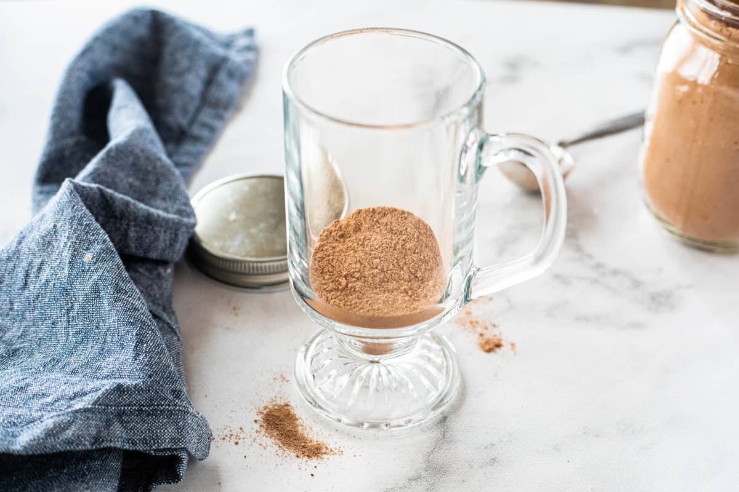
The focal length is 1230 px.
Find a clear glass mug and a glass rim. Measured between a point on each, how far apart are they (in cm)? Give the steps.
Clear glass mug: at (400, 163), depth ≈ 44.5 cm
Glass rim: at (387, 32), depth ≈ 47.0 cm
Gap in the image plane ≈ 5.2 cm
Depth gap = 47.0 - 44.5 = 2.5 cm
Distance = sqrt(gap in the image plane^2 + depth gap^2) = sqrt(5.2^2 + 2.5^2) = 5.8 cm
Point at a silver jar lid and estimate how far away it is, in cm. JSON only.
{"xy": [241, 231], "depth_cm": 55.4}
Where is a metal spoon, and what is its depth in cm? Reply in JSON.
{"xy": [565, 155], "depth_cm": 60.0}
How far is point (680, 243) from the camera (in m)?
0.570
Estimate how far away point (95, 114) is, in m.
0.627
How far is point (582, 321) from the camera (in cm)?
53.1
